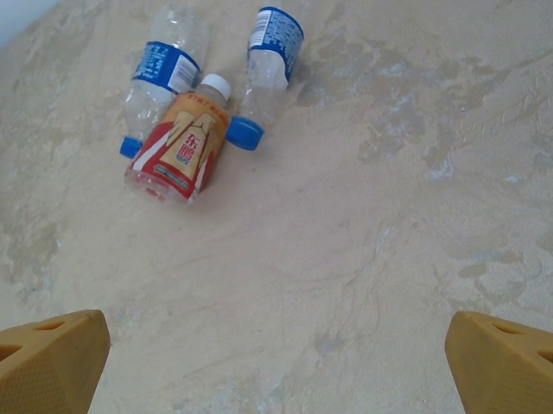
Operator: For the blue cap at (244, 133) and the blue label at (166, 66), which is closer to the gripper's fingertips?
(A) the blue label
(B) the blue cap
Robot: B
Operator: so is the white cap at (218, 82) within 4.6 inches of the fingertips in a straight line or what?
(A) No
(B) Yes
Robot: A
